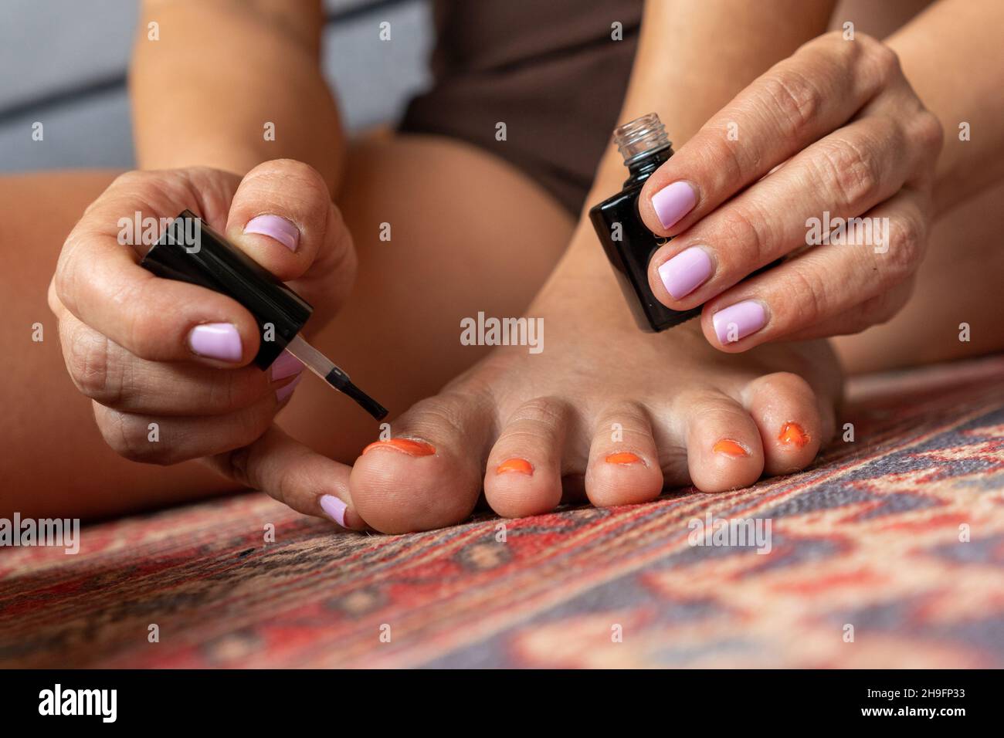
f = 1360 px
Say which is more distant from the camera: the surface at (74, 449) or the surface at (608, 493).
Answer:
surface at (74, 449)
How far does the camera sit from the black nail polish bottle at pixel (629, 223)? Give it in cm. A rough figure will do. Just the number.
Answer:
29
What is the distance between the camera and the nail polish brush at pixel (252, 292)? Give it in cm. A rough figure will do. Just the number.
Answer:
26
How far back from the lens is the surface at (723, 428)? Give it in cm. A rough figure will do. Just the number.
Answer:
29
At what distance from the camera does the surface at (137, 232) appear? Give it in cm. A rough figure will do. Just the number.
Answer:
27
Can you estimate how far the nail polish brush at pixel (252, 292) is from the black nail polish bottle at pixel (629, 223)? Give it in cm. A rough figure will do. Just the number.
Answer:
8
